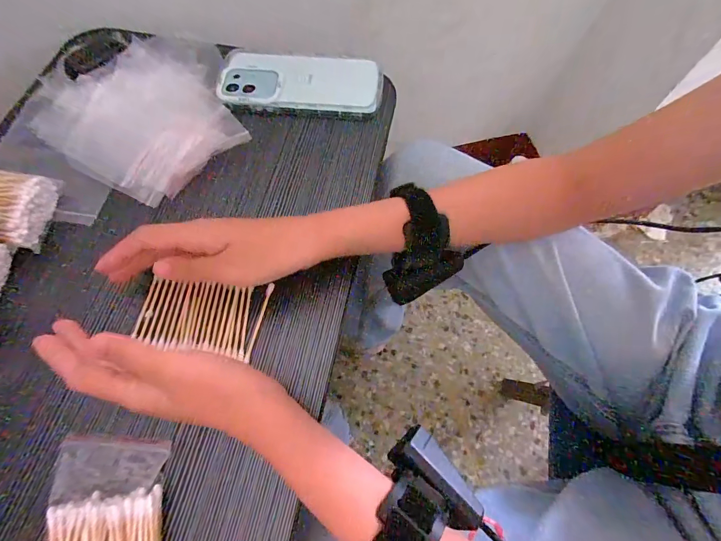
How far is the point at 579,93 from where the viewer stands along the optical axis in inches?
26.46

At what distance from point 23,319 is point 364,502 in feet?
1.00

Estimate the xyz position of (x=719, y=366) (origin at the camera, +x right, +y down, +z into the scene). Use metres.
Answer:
(0.316, 0.085, 0.309)

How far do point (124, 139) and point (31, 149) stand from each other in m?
0.09

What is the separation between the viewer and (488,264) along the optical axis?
34.9 centimetres

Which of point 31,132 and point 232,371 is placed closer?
point 232,371

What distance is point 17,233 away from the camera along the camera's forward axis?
0.28 m

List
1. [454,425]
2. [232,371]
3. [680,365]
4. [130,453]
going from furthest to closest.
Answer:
[454,425], [680,365], [130,453], [232,371]

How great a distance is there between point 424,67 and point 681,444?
606 mm

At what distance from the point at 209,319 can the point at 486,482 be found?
0.63 m

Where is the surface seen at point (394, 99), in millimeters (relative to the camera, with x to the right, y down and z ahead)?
(36, -182, 372)

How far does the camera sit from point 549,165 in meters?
0.28

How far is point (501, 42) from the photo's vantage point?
57.8 centimetres

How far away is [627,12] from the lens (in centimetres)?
55.2

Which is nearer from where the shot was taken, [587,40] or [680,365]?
[680,365]

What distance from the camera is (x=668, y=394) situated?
0.31 metres

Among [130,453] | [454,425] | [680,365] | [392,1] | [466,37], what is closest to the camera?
[130,453]

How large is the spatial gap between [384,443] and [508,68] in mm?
728

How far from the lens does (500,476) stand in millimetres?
658

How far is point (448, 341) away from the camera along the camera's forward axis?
2.503 ft

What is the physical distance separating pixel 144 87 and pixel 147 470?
33.2 centimetres

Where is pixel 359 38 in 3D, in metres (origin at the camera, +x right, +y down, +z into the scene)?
(-0.001, -0.363, 0.549)

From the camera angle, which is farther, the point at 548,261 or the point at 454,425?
the point at 454,425
